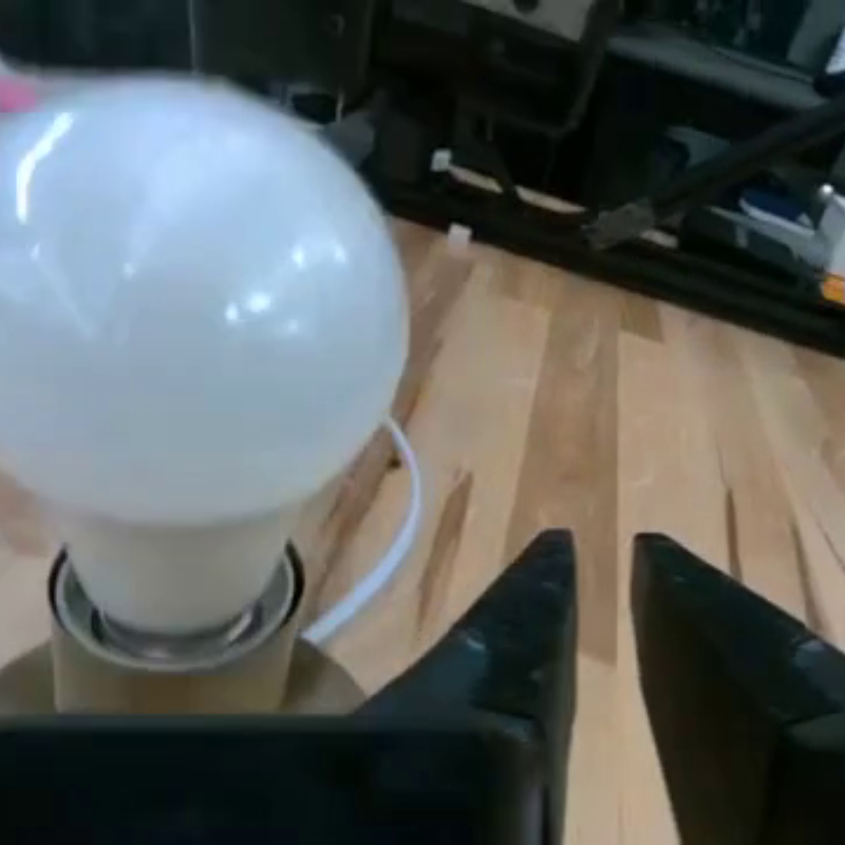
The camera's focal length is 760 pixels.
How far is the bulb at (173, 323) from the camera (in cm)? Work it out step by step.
Actual size ≈ 5.1 cm
Opposite edges: (15, 118), (309, 499)
Size in pixels = sqrt((309 - 15)^2 + (499 - 118)^2) = 481 px
Distance = focal length * actual size / size in pixels = 760 * 5.1 / 481 = 8.1 cm
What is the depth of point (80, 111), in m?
0.077
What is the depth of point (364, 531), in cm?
26.1
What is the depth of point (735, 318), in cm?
54.0
